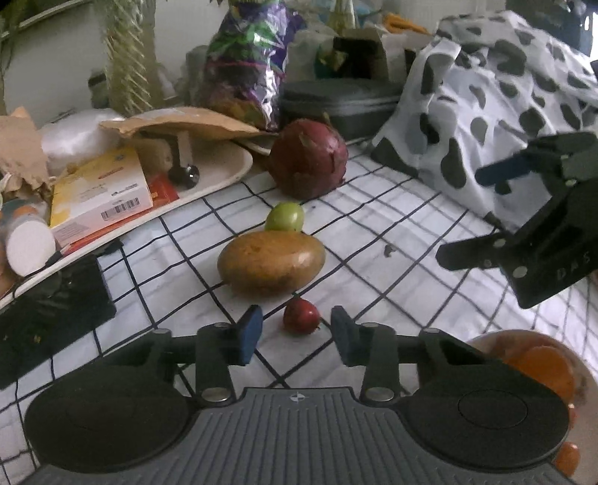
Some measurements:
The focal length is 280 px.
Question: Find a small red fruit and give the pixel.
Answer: 301,320

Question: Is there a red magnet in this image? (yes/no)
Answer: No

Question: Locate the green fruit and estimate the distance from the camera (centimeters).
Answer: 284,217, 21.3 cm

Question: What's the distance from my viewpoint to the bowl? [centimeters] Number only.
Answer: 12.7

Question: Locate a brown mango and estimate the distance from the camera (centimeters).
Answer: 271,264, 16.5 cm

